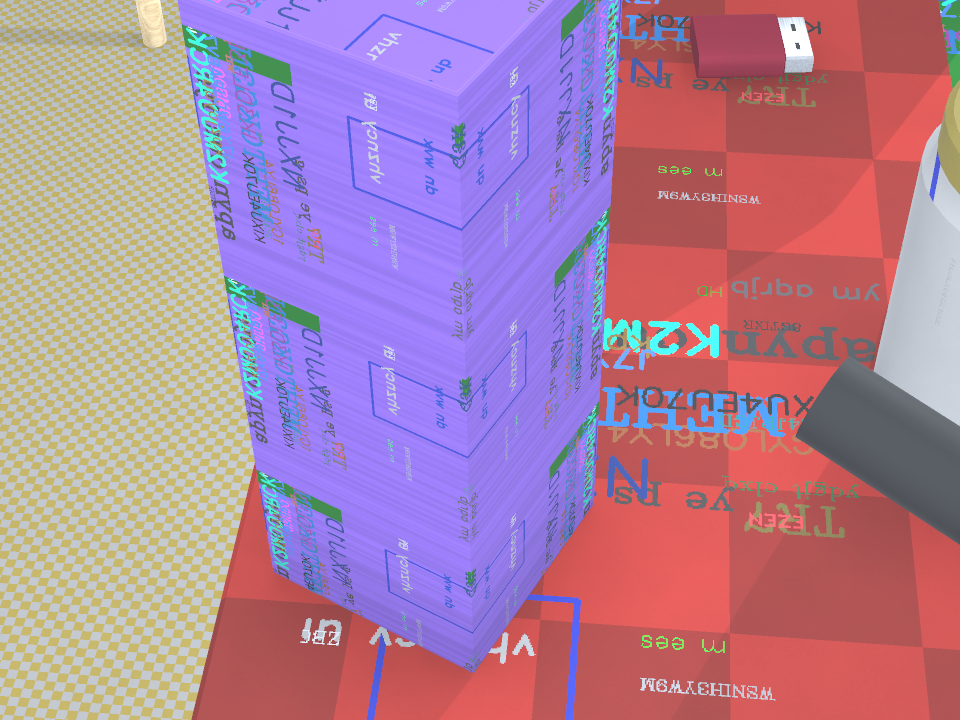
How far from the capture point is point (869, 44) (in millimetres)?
694

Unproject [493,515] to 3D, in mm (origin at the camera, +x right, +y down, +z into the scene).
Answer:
(4, 41, 448)

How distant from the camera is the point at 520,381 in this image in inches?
16.86

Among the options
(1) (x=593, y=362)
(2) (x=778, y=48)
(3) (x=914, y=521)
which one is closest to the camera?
(1) (x=593, y=362)

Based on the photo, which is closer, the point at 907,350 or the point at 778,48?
the point at 907,350

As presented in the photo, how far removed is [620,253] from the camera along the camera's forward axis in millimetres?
608

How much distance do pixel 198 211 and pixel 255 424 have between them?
1.372m

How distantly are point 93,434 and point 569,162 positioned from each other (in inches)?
49.04

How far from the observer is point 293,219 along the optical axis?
391 millimetres

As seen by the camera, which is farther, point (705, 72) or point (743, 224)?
point (705, 72)

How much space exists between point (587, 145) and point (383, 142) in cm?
6.9

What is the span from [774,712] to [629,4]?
34.8 centimetres

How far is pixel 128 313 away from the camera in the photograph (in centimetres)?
169.3

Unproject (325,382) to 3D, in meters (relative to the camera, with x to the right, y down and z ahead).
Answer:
(-0.039, 0.006, 0.428)

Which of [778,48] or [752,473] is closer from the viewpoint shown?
[752,473]

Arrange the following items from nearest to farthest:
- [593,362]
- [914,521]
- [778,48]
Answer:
[593,362]
[914,521]
[778,48]

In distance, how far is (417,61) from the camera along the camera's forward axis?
1.126ft

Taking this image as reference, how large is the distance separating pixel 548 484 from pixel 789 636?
8.5 cm

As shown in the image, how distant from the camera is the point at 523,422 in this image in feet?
1.450

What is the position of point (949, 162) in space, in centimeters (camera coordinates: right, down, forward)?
(12.7, -5.4, 45.7)

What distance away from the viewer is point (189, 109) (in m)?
1.922

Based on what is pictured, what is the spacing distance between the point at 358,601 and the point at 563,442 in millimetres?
78

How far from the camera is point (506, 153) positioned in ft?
1.205
